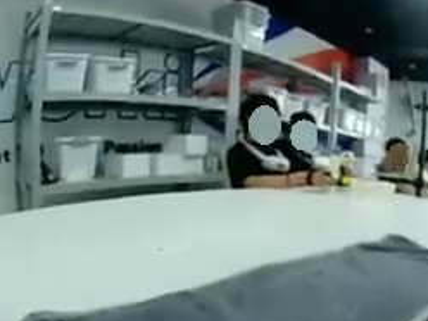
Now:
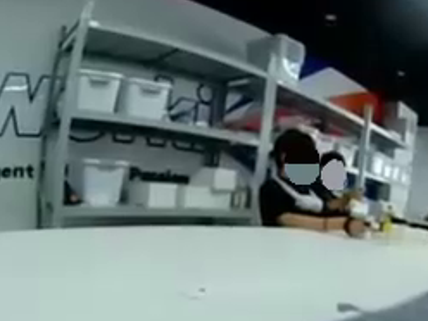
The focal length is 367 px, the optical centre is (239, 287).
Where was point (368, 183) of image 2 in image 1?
[341, 139]
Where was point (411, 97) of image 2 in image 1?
[381, 53]
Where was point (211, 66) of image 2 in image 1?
[176, 37]
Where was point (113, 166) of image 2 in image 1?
[86, 142]
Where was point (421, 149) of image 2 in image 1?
[392, 103]
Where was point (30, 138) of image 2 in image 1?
[4, 124]
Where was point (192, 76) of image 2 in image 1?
[158, 48]
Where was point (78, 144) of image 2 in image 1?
[51, 124]
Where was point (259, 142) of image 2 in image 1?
[227, 106]
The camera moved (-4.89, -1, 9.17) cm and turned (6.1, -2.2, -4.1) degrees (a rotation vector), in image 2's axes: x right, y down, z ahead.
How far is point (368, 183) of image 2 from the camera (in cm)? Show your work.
In image 1: (341, 139)
Lens distortion: too large to triangulate
Estimated depth: about 468.6 cm
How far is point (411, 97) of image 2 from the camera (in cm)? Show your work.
In image 1: (381, 53)
Lens distortion: too large to triangulate
Estimated depth: about 452.1 cm
